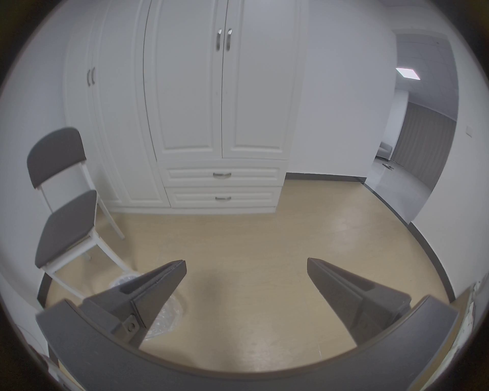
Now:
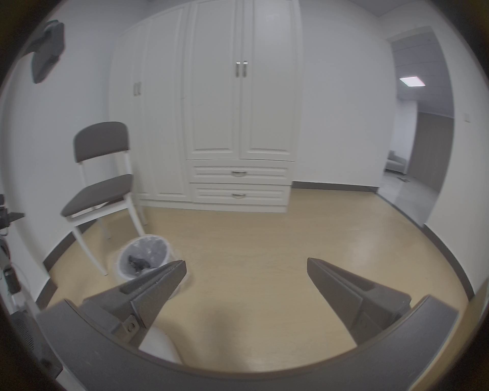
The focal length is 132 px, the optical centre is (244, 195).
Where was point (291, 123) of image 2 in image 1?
[287, 114]
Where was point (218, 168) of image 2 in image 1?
[196, 169]
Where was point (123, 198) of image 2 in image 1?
[89, 236]
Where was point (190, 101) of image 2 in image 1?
[155, 86]
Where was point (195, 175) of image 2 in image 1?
[170, 179]
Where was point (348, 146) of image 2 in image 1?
[341, 136]
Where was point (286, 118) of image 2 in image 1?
[281, 108]
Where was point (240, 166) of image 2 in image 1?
[223, 167]
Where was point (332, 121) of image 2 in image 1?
[327, 109]
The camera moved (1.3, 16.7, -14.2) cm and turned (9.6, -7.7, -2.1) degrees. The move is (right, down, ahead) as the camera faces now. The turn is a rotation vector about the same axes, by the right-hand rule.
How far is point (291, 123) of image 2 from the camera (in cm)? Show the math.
Same point in image 1: (287, 114)
Lens distortion: too large to triangulate
Depth by eye ≈ 77.9 cm
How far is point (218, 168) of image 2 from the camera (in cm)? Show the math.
Same point in image 1: (196, 169)
Lens distortion: small
Without the rotation = (196, 169) rotated by (-9.6, 7.7, 2.1) degrees = (217, 191)
Disparity in y = 191 − 168 = 23 px
Pixels from centre = 191 − 195 = -4 px
Depth = (focal length × move down − pixels from centre × move ahead) ÷ disparity = (132 × 16.7 − (-4) × (-14.2)) ÷ 23 = (2204.4 − 56.8) ÷ 23 = 2147.6 ÷ 23 = 93.4 cm
